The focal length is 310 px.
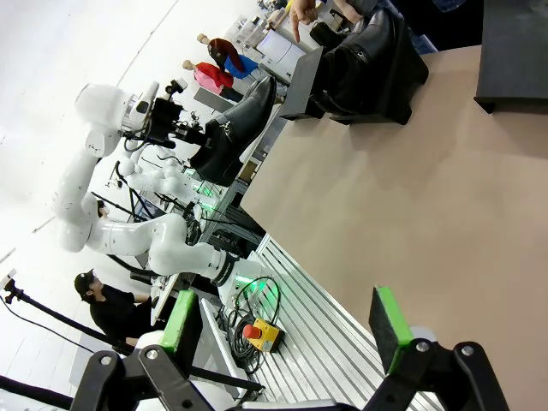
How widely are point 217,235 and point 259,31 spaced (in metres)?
2.405

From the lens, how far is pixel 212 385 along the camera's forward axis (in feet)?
2.781

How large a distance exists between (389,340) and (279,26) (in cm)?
356.6

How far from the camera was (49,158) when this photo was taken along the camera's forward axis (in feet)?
10.084

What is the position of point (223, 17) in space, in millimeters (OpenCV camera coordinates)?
(-635, -2391, 3267)

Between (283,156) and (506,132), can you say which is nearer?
(506,132)

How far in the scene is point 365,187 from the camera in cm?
62.2

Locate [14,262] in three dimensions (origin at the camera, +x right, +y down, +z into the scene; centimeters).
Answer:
(-252.9, 49.4, 221.1)

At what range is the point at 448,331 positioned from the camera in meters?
0.330

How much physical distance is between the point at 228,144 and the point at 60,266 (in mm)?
3063

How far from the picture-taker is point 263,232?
2.374 meters

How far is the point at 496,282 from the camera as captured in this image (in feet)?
0.994

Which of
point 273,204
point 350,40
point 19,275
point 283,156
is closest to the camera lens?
point 350,40

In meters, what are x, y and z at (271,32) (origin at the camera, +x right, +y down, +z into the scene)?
(-0.030, -1.935, 2.977)

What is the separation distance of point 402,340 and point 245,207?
1.086 metres

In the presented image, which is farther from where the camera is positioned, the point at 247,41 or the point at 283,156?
the point at 247,41

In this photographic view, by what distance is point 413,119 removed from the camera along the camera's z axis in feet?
1.886

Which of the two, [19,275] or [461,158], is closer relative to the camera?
[461,158]

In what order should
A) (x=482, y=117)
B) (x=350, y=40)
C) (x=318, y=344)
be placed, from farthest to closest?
(x=318, y=344) > (x=350, y=40) > (x=482, y=117)

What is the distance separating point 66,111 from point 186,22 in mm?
1804

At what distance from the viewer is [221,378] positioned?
66.4cm

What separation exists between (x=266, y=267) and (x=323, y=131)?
514mm

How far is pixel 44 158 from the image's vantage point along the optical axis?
10.004ft
